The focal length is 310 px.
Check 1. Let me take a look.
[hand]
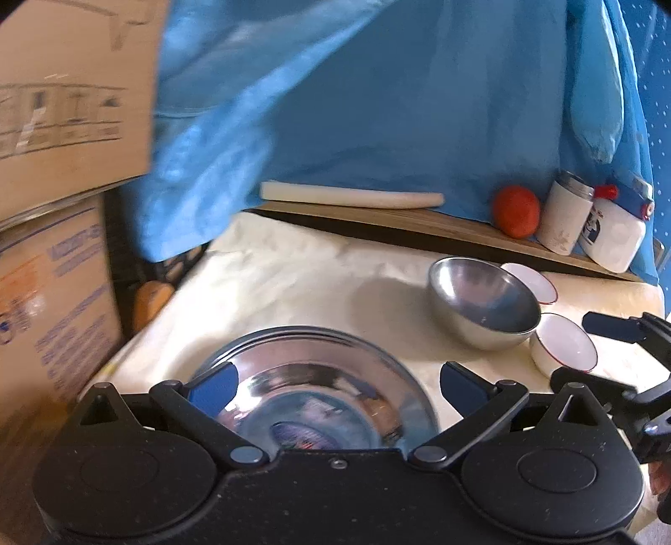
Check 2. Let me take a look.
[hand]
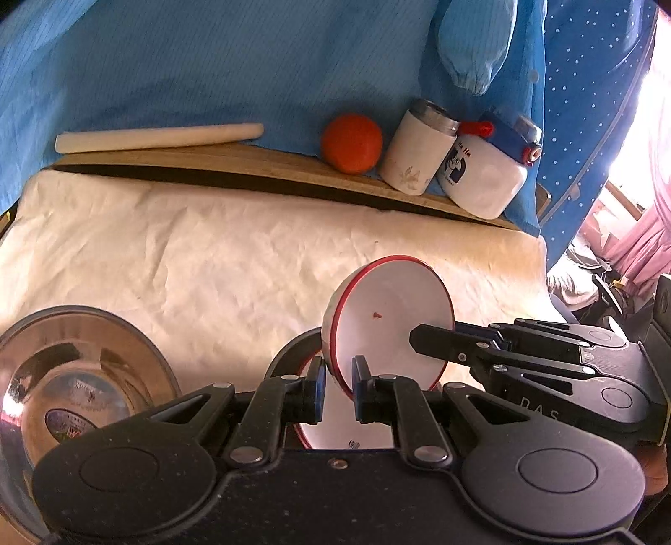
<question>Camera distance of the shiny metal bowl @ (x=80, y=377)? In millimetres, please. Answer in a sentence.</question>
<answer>In this image, the depth of the shiny metal bowl @ (x=80, y=377) is roughly 150 mm.</answer>
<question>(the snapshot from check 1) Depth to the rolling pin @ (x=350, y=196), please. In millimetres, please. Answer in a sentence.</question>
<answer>The camera is separated from the rolling pin @ (x=350, y=196) by 358 mm.</answer>
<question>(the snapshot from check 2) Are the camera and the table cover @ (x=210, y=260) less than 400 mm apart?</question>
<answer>Yes</answer>
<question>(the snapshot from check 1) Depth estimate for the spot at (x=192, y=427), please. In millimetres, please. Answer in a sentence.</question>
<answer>The distance from the camera to the spot at (x=192, y=427) comes out to 66 mm.</answer>
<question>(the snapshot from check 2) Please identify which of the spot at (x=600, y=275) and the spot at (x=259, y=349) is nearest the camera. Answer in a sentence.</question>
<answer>Of the spot at (x=600, y=275) and the spot at (x=259, y=349), the camera is closer to the spot at (x=259, y=349).</answer>
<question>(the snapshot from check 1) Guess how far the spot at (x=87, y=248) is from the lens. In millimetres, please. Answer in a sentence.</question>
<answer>The estimated depth of the spot at (x=87, y=248) from the camera is 161 mm.</answer>
